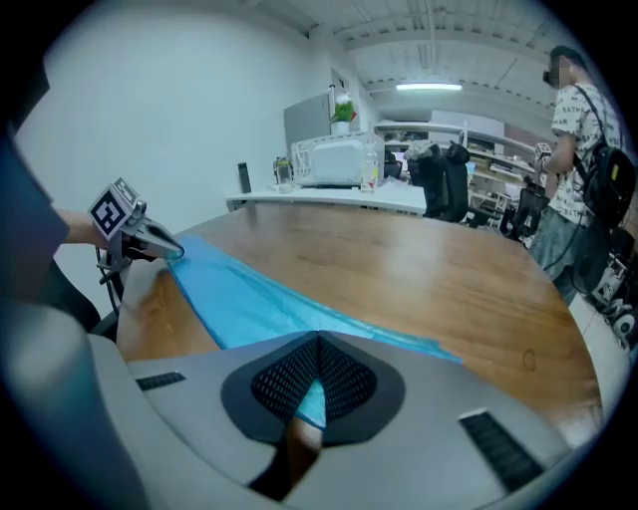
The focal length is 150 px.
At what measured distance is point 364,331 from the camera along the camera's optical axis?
0.119m

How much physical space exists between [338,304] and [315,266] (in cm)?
7.4

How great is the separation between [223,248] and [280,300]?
0.698 ft

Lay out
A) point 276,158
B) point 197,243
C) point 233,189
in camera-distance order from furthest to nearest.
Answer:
1. point 276,158
2. point 233,189
3. point 197,243

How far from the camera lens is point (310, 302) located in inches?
6.08

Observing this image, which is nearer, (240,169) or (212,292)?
(212,292)

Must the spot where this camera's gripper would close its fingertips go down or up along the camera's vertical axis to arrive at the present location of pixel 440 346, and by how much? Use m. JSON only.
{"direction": "down", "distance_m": 0.024}

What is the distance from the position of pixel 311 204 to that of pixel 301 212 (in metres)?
0.103

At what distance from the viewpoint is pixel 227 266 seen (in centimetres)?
22.3

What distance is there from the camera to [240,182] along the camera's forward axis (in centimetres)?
102.1

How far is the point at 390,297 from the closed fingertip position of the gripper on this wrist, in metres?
0.094

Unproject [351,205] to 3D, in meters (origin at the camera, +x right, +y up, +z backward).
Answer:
(0.110, 0.159, -0.476)

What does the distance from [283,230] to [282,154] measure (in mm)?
1272

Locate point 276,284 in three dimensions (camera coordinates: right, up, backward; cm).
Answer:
(-5.2, -3.8, -18.2)

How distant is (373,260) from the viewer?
209 mm

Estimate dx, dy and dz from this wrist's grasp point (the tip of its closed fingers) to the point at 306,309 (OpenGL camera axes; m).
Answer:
(-0.005, -0.003, -0.041)

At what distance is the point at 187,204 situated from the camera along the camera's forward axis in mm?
765

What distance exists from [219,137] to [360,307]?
4.209ft

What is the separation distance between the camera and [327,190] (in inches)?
25.96

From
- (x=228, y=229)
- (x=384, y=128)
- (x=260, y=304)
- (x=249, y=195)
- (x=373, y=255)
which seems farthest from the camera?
(x=384, y=128)

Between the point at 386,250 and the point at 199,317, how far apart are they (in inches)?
10.67

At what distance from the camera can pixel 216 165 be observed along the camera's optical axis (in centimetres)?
83.5

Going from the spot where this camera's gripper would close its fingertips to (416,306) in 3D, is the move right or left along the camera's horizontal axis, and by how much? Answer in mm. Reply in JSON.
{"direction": "right", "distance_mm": 107}

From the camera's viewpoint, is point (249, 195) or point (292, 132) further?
point (292, 132)

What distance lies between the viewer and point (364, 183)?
513 mm

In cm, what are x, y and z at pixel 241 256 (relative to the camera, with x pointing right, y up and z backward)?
(-13.6, -0.5, -25.1)

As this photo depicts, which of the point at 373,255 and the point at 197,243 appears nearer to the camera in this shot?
the point at 373,255
